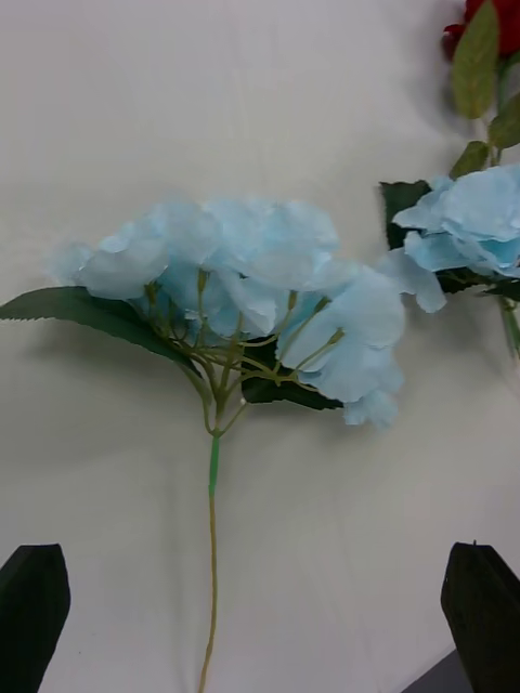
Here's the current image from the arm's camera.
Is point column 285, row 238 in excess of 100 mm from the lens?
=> yes
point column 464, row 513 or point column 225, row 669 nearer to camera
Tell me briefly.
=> Point column 225, row 669 sits closer.
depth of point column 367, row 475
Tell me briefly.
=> About 303 mm.
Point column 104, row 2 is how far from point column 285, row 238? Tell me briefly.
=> 178 mm
